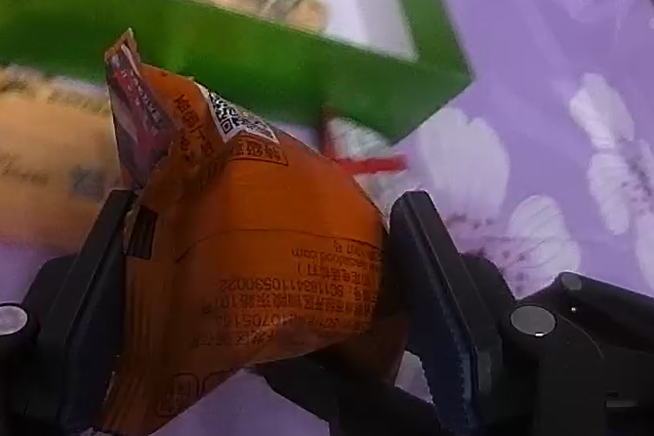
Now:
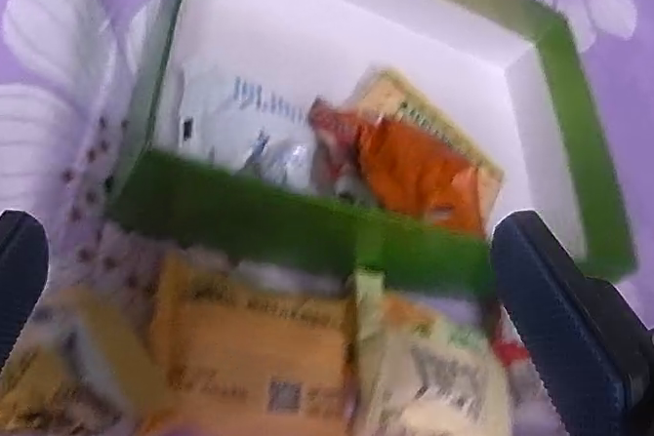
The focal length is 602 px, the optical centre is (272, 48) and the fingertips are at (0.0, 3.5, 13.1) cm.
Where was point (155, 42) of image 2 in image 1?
out of view
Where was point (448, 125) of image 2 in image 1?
out of view
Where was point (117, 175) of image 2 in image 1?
out of view
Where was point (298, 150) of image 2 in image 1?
out of view
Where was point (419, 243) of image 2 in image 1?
[234, 36]
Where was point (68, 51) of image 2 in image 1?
out of view
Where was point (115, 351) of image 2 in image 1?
out of view
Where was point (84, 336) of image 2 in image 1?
out of view
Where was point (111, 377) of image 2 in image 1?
out of view
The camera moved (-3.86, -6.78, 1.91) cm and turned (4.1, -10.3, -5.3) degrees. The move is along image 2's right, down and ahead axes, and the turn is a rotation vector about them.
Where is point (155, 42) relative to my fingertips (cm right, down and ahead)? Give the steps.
Same point in image 1: out of view, so can't triangulate
Depth ≈ 26.5 cm
Right of the camera = (x - centre x) * depth / focal length = (155 - 272) * 26.5 / 602 = -5.2 cm
Down from the camera = (y - centre y) * depth / focal length = (42 - 48) * 26.5 / 602 = -0.3 cm
Offset = (right, down, depth) - fingertips = (-5.2, -0.3, 26.5) - (0.0, 3.5, 13.1) = (-5.2, -3.8, 13.4) cm
If I closed now, would that point be between the fingertips? no
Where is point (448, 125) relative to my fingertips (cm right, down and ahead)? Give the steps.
Same point in image 1: out of view, so can't triangulate
Depth ≈ 34.4 cm
Right of the camera ≈ 10.4 cm
Down from the camera ≈ 4.5 cm
Offset = (right, down, depth) - fingertips = (10.4, 4.5, 34.4) - (0.0, 3.5, 13.1) = (10.4, 1.0, 21.3) cm
If I closed now, would that point be between the fingertips? no
